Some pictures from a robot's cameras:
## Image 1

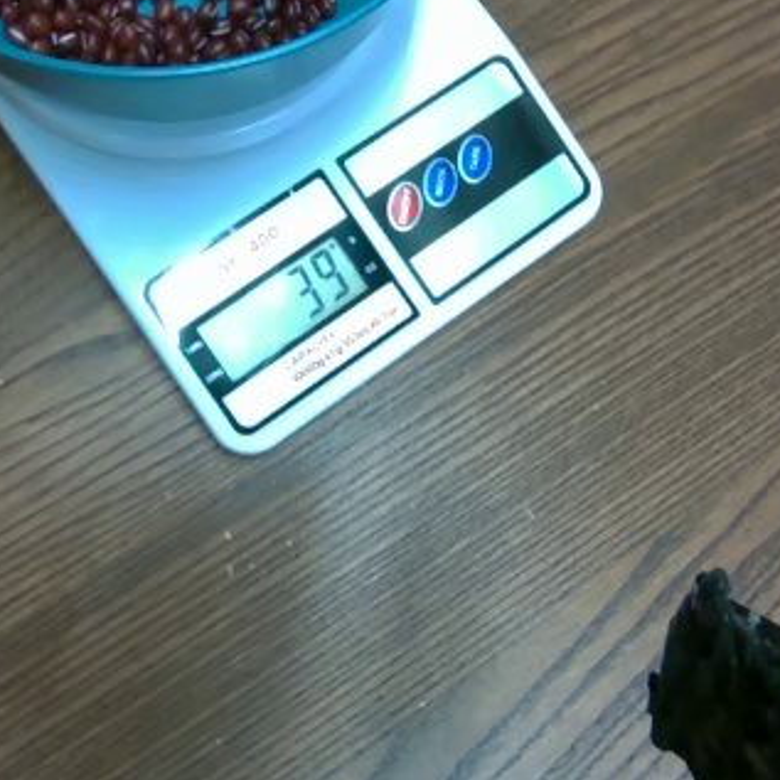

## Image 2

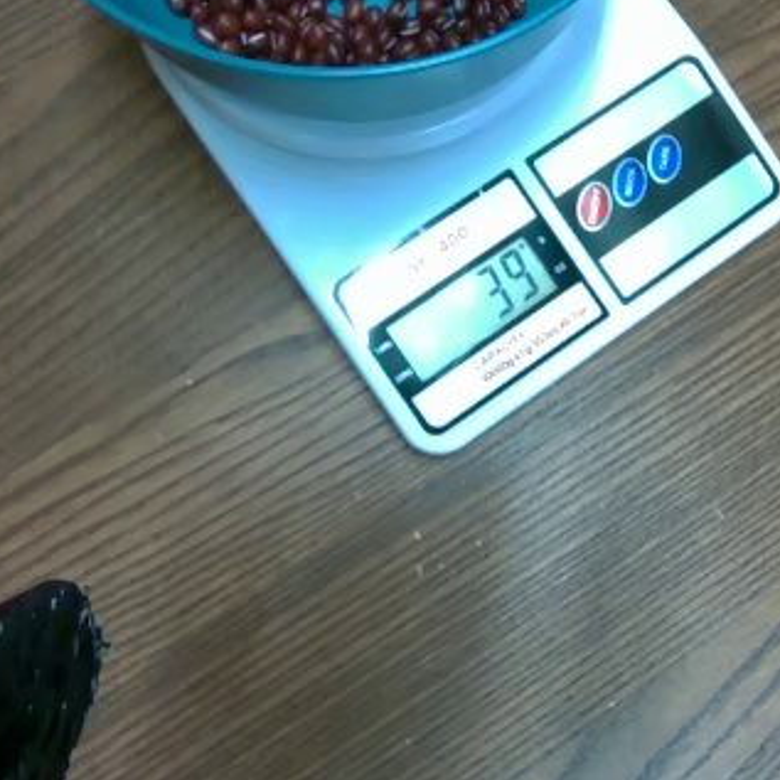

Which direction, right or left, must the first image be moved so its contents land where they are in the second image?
right

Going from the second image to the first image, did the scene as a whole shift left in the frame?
yes

